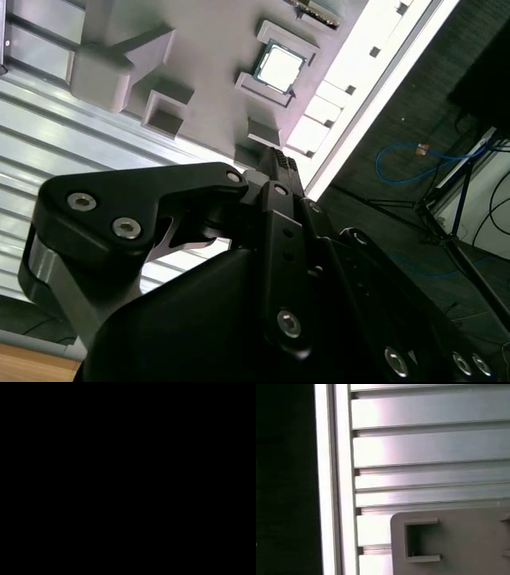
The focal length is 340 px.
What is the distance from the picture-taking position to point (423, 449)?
35.2 cm

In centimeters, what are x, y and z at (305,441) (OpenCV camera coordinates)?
(-27.4, -13.0, 130.3)

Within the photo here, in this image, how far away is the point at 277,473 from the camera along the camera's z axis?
130.3 centimetres

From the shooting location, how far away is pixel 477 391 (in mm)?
352

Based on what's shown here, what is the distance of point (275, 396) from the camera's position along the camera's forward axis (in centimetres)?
134.8

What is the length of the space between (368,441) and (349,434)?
0.021m

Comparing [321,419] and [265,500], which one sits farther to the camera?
[265,500]

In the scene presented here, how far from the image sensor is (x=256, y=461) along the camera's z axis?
52.14 inches

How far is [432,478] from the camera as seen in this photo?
34.6 centimetres

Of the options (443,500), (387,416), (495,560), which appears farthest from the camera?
(387,416)

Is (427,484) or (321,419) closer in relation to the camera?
(427,484)

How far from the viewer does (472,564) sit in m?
0.317

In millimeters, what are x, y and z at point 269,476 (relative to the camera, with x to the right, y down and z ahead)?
(-404, -6, 1307)

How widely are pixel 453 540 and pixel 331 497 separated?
131 mm

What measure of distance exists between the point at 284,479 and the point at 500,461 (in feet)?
3.500

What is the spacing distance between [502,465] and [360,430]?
5.86 inches

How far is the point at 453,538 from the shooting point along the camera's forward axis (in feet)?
1.067

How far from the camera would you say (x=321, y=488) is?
0.362m

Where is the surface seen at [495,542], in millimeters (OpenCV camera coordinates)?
(109, 61, 317)

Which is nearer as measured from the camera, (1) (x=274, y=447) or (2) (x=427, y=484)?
(2) (x=427, y=484)

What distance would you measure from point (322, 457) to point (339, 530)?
0.252ft

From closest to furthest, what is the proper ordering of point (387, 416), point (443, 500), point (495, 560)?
point (495, 560), point (443, 500), point (387, 416)

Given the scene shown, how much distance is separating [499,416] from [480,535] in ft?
0.406
